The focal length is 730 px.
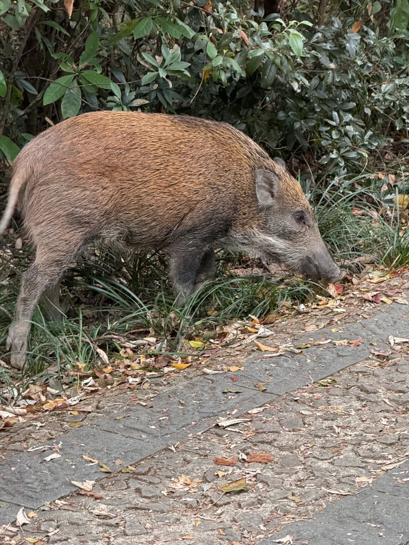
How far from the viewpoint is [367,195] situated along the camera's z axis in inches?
333

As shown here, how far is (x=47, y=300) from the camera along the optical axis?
590 cm

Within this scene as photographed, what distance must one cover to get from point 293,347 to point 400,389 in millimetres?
898

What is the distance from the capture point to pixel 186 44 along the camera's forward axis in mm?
7145

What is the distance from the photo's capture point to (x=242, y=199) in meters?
6.23

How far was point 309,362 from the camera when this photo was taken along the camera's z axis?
5.01 m

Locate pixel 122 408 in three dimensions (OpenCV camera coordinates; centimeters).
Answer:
(-50, 83, 443)

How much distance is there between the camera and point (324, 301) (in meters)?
6.26

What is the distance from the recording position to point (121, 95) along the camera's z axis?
7.12 m

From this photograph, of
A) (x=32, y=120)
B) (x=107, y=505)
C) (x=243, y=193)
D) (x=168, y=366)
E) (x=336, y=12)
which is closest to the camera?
(x=107, y=505)

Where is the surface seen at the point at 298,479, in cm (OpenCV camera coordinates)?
(47, 104, 364)

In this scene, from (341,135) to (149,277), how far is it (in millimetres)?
2761

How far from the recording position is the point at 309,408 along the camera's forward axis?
442cm

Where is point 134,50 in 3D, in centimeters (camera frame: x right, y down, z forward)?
(-74, -236, 770)

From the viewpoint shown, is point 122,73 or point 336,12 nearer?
point 122,73

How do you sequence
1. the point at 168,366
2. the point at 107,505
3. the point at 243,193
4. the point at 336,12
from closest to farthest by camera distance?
1. the point at 107,505
2. the point at 168,366
3. the point at 243,193
4. the point at 336,12

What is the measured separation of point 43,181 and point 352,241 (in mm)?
3251

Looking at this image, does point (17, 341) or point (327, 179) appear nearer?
point (17, 341)

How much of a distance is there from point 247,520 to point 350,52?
568cm

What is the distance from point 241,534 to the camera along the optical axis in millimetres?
3205

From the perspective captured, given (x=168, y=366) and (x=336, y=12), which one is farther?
(x=336, y=12)

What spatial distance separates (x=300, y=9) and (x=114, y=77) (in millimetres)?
3142

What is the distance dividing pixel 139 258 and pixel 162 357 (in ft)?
5.05
